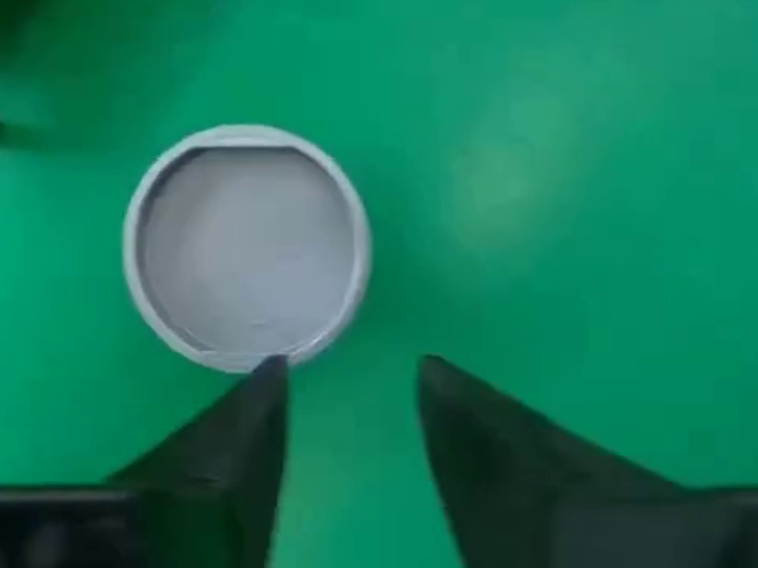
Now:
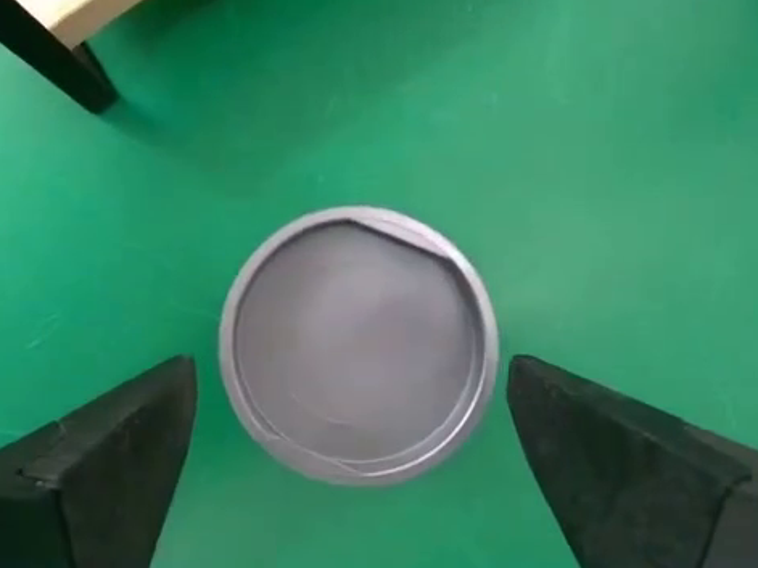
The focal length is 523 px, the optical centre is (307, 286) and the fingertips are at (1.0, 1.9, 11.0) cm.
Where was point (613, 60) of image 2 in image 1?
out of view
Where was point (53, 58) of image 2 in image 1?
out of view
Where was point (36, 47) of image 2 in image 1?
out of view
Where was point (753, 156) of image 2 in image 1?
out of view
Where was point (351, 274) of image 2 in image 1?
[222, 194]
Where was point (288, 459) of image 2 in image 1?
[225, 362]
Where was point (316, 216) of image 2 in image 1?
[169, 154]
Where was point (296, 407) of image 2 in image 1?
[217, 318]
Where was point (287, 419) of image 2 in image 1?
[216, 335]
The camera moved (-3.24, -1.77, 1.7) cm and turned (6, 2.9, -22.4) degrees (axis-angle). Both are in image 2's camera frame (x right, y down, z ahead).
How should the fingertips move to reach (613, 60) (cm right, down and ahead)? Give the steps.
In image 1: out of view, so can't triangulate
Depth by eye ≈ 17.8 cm
Right of the camera ≈ 10.6 cm
Down from the camera ≈ -7.8 cm
Offset = (right, down, depth) − fingertips = (10.6, -7.8, 17.8) − (1.0, 1.9, 11.0) = (9.6, -9.7, 6.8) cm
Between the fingers? no
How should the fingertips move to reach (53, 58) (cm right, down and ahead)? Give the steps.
In image 1: out of view, so can't triangulate
Depth by eye ≈ 14.5 cm
Right of the camera = (x − centre x) × depth / focal length = (53 − 307) × 14.5 / 523 = -7.0 cm
Down from the camera = (y − centre y) × depth / focal length = (58 − 286) × 14.5 / 523 = -6.3 cm
Offset = (right, down, depth) − fingertips = (-7.0, -6.3, 14.5) − (1.0, 1.9, 11.0) = (-8.0, -8.2, 3.5) cm
Between the fingers? no
